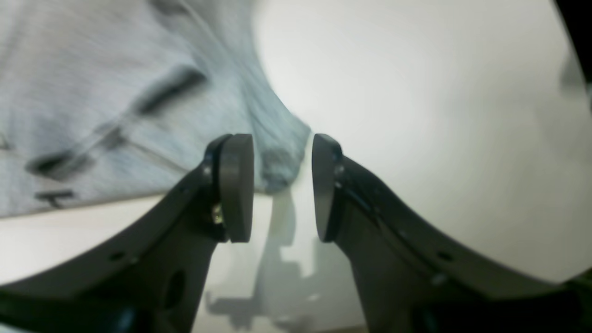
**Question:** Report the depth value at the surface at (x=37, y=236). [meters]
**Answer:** 0.197

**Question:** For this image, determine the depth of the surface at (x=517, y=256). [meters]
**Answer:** 0.191

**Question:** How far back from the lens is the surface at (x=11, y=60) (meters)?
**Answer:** 0.207

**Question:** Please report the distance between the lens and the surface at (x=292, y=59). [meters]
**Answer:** 0.199

